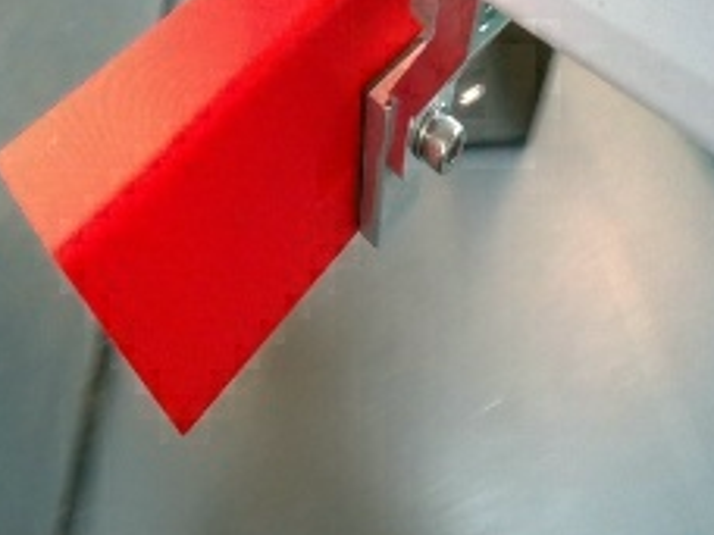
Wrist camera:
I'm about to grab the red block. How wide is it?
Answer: ~87mm
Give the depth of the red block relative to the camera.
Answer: ~92mm
